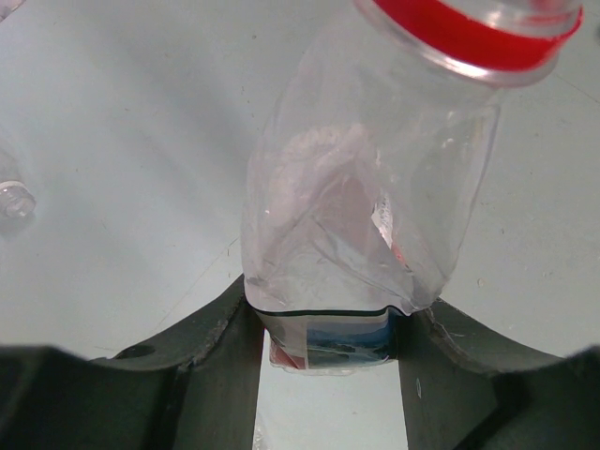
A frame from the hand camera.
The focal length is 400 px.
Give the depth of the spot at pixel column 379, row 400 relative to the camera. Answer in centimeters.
Roughly 29.3 cm
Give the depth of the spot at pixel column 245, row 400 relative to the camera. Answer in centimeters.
Roughly 10.0 cm
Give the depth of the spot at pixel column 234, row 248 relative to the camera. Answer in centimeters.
Roughly 35.0 cm
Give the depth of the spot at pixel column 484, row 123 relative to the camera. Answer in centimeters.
Roughly 31.9 cm
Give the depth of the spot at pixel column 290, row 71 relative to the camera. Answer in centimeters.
Roughly 38.0 cm
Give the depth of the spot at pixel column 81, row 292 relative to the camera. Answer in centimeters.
Roughly 37.4 cm
